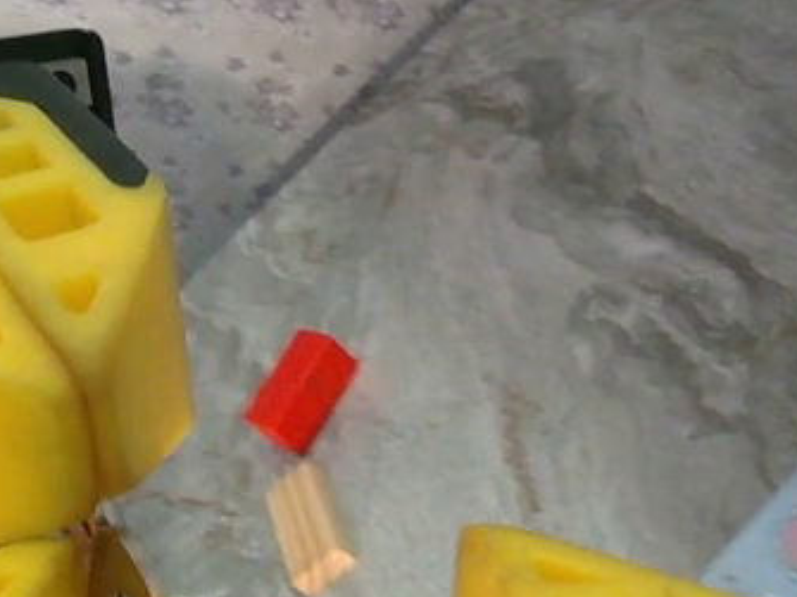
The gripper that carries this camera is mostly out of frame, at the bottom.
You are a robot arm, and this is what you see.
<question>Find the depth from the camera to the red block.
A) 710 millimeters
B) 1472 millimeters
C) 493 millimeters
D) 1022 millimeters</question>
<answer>C</answer>
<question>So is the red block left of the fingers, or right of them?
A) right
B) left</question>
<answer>A</answer>
